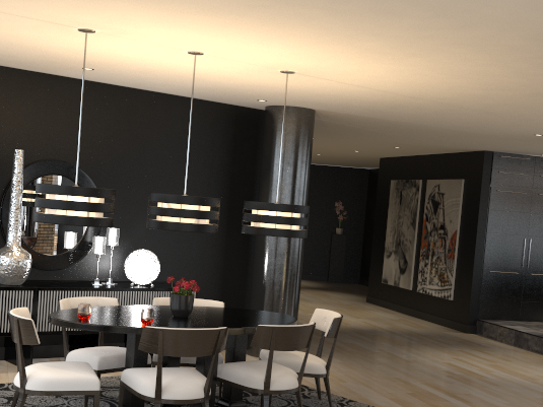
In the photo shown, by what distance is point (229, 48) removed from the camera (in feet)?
21.0

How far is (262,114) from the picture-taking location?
1022cm

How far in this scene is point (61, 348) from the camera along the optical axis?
871cm

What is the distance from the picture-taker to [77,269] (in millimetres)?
8824

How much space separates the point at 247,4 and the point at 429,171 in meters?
10.4

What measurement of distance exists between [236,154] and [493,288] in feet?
17.7

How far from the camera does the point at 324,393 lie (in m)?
7.97

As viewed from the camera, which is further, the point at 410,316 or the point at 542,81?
the point at 410,316

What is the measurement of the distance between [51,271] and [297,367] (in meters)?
2.86

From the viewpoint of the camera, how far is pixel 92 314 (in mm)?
6420

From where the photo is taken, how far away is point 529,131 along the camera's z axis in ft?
33.9

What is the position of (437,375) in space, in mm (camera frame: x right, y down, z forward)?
(1781, 1838, 9529)

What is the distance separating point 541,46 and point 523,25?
565mm

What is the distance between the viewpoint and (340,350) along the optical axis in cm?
1067

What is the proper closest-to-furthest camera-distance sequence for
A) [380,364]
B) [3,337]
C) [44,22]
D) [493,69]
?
[44,22], [493,69], [3,337], [380,364]

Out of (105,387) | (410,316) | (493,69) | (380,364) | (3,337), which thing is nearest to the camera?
(493,69)

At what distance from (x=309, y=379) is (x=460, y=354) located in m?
3.18

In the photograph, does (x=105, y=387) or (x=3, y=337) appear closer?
(x=105, y=387)

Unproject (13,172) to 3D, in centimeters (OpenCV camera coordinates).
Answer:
(-229, -28, 796)

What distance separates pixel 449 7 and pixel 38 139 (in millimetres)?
4933

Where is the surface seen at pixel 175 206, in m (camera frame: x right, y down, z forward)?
(-0.70, 0.02, 6.51)

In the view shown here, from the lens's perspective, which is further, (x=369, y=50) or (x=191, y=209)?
(x=191, y=209)

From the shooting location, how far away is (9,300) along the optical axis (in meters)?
7.75
